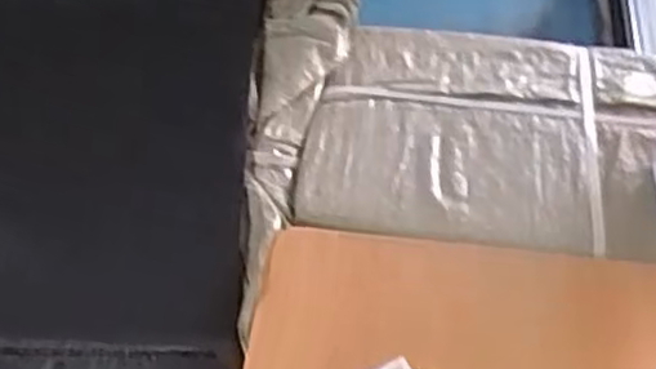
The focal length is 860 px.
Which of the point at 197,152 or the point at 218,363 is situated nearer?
the point at 218,363

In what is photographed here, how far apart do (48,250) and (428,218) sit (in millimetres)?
391

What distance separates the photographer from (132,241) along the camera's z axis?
2.947ft

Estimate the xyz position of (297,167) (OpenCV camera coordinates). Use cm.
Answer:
(-3.4, -1.9, 93.9)

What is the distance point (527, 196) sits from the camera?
0.91 meters

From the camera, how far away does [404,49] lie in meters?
1.04

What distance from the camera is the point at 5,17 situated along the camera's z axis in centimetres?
100.6

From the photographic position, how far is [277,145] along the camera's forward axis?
947 millimetres

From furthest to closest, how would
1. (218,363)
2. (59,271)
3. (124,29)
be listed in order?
(124,29)
(59,271)
(218,363)

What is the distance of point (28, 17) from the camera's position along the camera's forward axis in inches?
39.60

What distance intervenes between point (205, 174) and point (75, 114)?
0.520ft

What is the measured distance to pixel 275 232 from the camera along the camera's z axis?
860 mm

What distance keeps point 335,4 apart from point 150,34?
229 millimetres

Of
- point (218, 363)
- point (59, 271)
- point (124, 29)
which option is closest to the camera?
point (218, 363)

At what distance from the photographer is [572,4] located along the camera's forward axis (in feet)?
6.73

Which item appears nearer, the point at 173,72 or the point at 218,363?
the point at 218,363

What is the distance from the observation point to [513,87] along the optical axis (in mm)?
1010

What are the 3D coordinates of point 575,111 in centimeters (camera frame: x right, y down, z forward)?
(27.5, -8.1, 96.8)

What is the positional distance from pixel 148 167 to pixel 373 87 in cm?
27.3

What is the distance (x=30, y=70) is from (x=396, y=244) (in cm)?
44.8

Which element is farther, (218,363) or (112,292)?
(112,292)

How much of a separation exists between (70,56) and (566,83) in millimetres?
564

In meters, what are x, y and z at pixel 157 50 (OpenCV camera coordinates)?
(-0.190, -0.149, 0.966)
